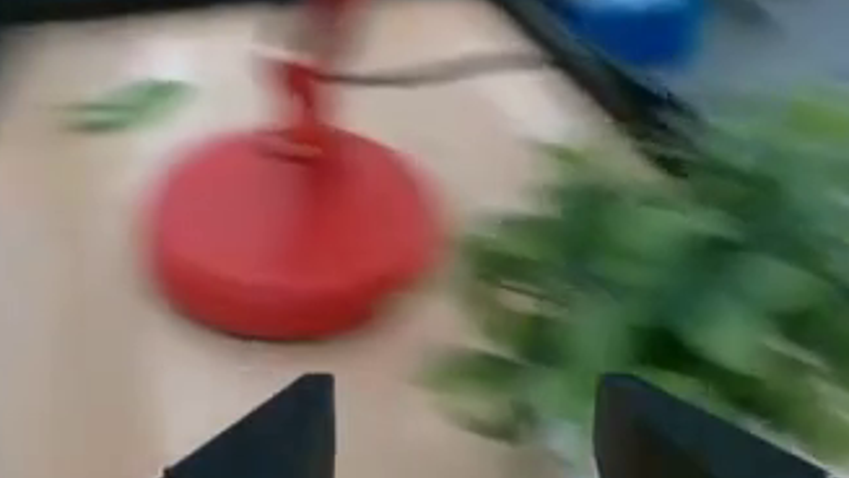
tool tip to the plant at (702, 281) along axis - 105 millimetres
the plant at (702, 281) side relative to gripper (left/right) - Right
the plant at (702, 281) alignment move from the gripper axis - Right 72 millimetres / down 25 millimetres
